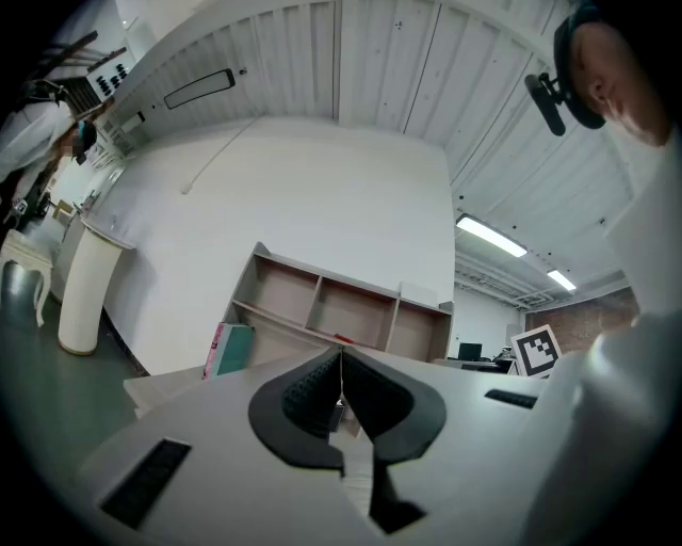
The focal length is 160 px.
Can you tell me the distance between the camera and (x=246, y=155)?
3.399 ft

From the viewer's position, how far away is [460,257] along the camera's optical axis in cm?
247.3

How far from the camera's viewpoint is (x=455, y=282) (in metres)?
3.248

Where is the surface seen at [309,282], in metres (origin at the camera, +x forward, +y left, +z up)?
(0.733, 0.139, -0.052)

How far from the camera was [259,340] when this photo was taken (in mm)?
638

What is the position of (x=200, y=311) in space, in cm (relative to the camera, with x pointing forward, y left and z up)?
(65.7, 70.5, -20.9)

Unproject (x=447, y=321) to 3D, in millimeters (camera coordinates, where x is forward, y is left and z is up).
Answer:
(590, -452, -214)

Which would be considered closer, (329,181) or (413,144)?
(329,181)

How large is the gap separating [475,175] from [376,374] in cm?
225.4

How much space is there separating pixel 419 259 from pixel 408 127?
140.1cm

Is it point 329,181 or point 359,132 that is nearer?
point 329,181

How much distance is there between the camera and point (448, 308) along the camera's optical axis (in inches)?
23.98

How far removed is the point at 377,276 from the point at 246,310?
63.4 cm

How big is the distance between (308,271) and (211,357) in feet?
1.630

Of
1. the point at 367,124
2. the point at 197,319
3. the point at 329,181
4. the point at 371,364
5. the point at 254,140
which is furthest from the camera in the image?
the point at 367,124

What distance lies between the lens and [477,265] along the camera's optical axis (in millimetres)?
2450

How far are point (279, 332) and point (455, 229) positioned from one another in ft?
8.606

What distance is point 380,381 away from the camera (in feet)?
0.225

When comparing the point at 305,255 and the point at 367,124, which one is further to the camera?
the point at 367,124

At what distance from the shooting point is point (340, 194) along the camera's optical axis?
2.971 feet

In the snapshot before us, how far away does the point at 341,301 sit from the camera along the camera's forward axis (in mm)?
710

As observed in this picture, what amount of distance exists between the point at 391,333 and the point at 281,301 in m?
0.484

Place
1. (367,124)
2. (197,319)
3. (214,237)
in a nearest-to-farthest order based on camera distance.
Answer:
(197,319), (214,237), (367,124)
